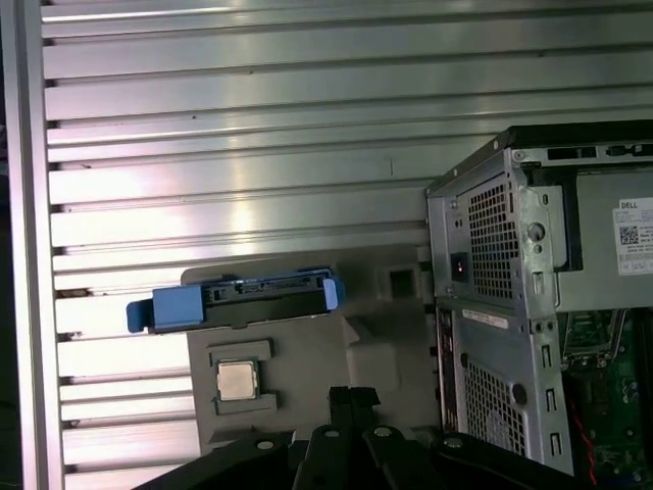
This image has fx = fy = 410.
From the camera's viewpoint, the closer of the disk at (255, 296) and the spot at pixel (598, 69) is the disk at (255, 296).
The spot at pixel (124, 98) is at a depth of 38 cm.
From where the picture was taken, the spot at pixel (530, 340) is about 21 cm away.
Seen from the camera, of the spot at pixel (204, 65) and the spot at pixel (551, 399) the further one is the spot at pixel (204, 65).
